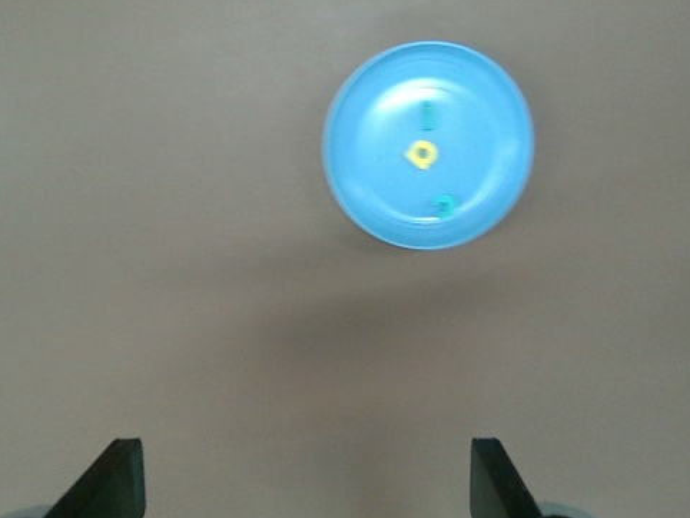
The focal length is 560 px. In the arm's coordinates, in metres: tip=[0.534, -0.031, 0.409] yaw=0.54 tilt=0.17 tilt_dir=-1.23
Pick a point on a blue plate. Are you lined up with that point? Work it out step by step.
Blue plate: pixel (430, 128)
Where the gripper would land: (346, 204)
Gap right in the image ≈ 0.081 m
Gap up in the image ≈ 0.071 m
Image right, in the arm's axes = (cos(yaw), sin(yaw)) = (cos(0.54), sin(0.54)) = (0.858, 0.514)
Image up, in the arm's axes = (-sin(yaw), cos(yaw)) = (-0.514, 0.858)
Move = gap right × image right + gap up × image up = 0.081 × (0.858, 0.514) + 0.071 × (-0.514, 0.858) = (0.033, 0.103) m
New position = tip + move = (0.534, -0.031) + (0.033, 0.103) = (0.567, 0.072) m
Distance to move = √(0.033² + 0.103²) = 0.108 m
Lined up (within 0.02 m)? 0.108 ≥ 0.02, so no
